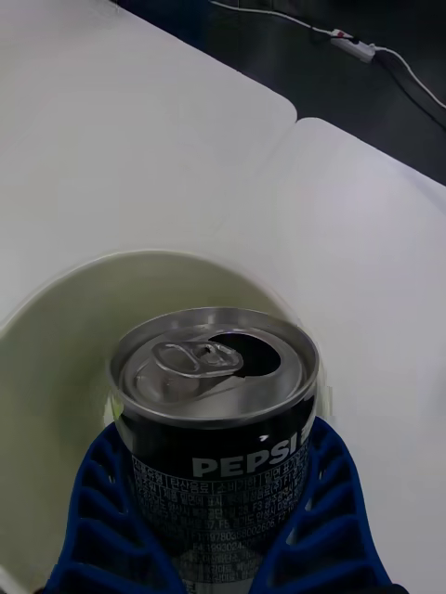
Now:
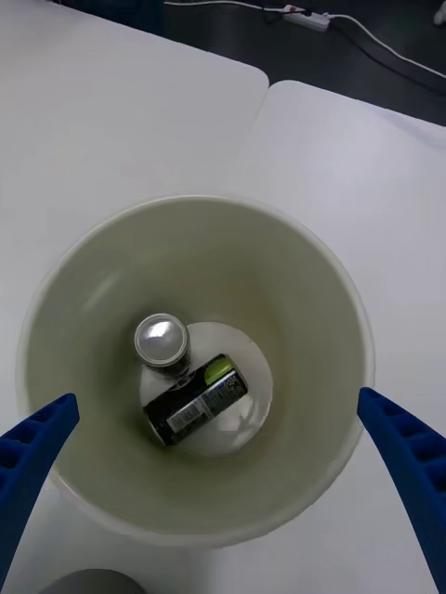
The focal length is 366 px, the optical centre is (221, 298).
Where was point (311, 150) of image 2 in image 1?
[323, 195]
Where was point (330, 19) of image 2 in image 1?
[375, 51]
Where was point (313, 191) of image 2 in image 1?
[316, 237]
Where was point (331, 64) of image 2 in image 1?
[368, 96]
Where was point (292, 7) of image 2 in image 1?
[340, 32]
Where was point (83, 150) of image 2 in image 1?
[94, 151]
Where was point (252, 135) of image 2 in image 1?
[267, 167]
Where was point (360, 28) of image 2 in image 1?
[403, 66]
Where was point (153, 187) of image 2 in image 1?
[157, 203]
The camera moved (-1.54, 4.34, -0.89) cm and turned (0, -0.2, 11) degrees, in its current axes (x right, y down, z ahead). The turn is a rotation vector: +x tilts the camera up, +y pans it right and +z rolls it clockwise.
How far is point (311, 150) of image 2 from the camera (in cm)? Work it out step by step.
Match in image 1: (323, 195)
Lens distortion: small
Without the rotation = (323, 195) rotated by (0, 0.2, -11) degrees = (303, 177)
Disparity in y = 177 - 150 = 27 px
Pixels from centre = 177 - 298 = -121 px
Depth = (focal length * move down - pixels from centre * move ahead) / disparity = (366 * 4.34 - (-121) * (-0.89)) / 27 = (1588.44 - 107.69) / 27 = 1480.75 / 27 = 54.8 cm
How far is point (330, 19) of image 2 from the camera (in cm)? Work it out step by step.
Match in image 1: (375, 51)
Lens distortion: small
Without the rotation = (375, 51) rotated by (0, 0.2, -11) degrees = (326, 26)
Disparity in y = 26 - 19 = 7 px, too small to triangulate
Depth by eye: about 183.8 cm
